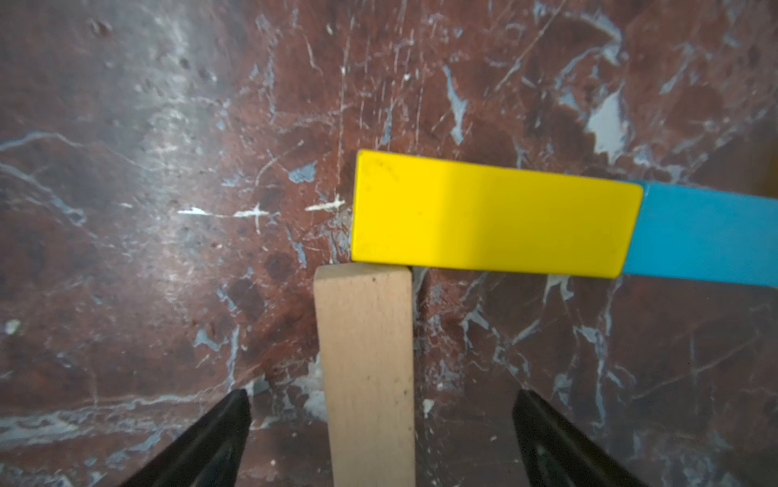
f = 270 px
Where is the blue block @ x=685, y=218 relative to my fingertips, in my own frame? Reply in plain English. The hand-frame displacement from the fingertips to the blue block @ x=685, y=218 is 101 mm right, 54 mm up and 24 mm forward.
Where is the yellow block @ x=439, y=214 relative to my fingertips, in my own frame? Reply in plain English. The hand-frame displacement from the fingertips to the yellow block @ x=439, y=214 is 16 mm right, 59 mm up and 14 mm forward.
